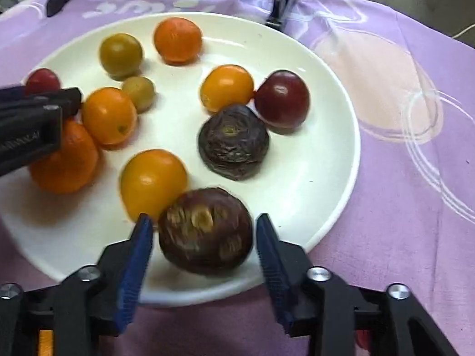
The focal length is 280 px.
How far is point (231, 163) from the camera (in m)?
0.158
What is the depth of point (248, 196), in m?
0.163
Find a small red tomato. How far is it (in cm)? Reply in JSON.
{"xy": [43, 81], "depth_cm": 15.4}
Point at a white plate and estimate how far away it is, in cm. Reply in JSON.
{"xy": [303, 184], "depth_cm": 16.2}
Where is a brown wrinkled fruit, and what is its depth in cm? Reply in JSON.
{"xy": [204, 231], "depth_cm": 11.5}
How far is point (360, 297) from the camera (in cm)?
6.7
